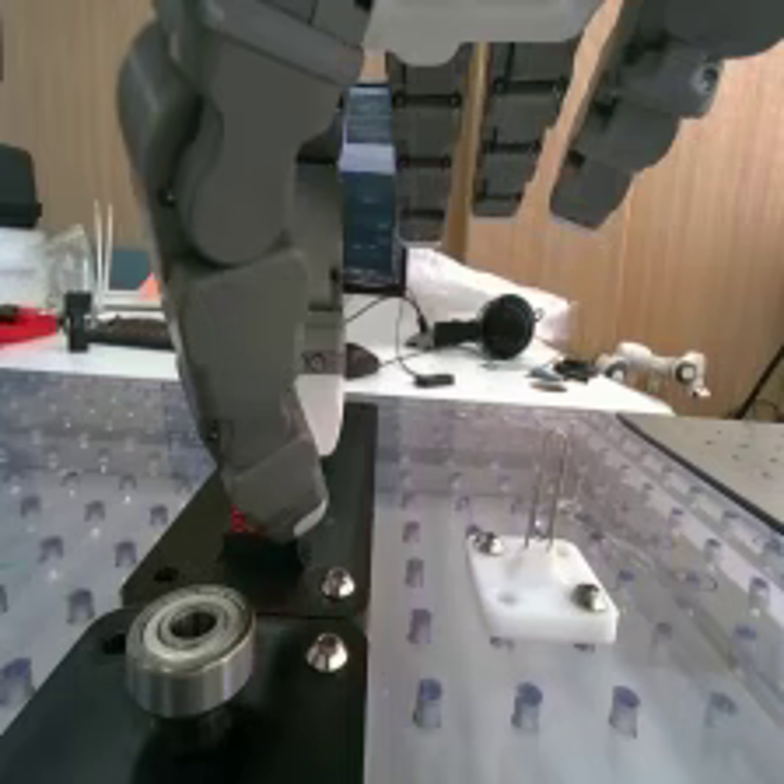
**Question:** To grasp the metal bearing, what opening width is needed in m?
**Answer:** 0.022

**Question:** Checking: how far is the metal bearing from my camera right now in m?
**Answer:** 0.089

**Question:** Who's closer to the camera, the white block or the black plate?
**Answer:** white block

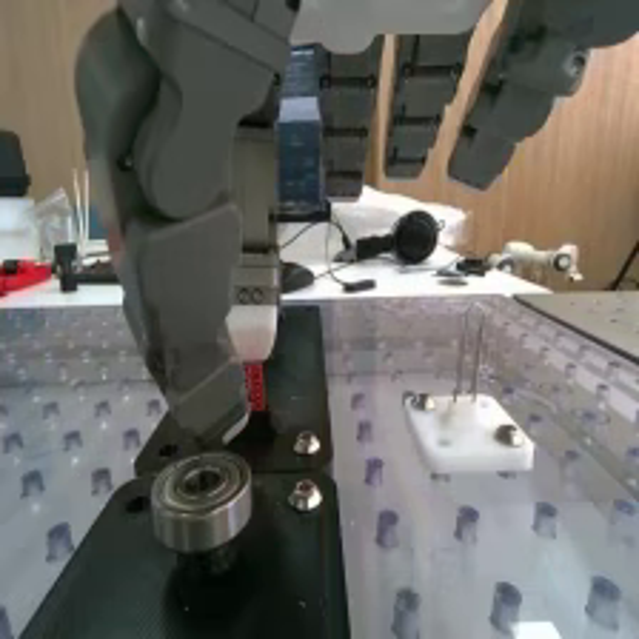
**Question:** To grasp the round silver metal bearing, what opening width is needed in m?
**Answer:** 0.023

**Question:** Checking: how far is the flat black plate from my camera right now in m?
**Answer:** 0.093

